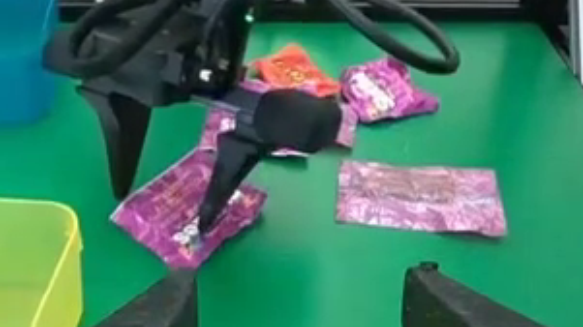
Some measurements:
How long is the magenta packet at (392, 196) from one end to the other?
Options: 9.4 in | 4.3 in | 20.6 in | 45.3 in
4.3 in
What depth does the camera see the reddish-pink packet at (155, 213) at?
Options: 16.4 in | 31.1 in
16.4 in
